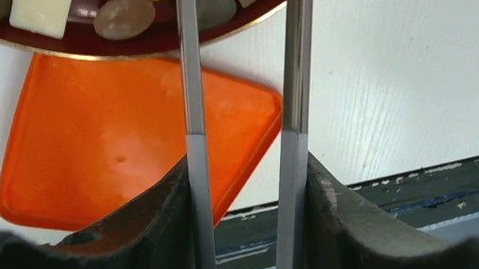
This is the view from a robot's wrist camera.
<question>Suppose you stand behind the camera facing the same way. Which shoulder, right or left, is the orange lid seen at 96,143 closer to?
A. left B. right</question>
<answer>A. left</answer>
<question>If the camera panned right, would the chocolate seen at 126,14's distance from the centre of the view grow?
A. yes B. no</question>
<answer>A. yes</answer>
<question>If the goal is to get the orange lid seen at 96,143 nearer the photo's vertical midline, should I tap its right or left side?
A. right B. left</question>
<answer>B. left</answer>
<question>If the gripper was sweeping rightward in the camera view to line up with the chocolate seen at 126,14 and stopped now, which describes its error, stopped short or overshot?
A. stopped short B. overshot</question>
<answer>B. overshot</answer>
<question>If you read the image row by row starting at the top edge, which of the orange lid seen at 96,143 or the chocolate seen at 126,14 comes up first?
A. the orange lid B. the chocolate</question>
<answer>B. the chocolate</answer>
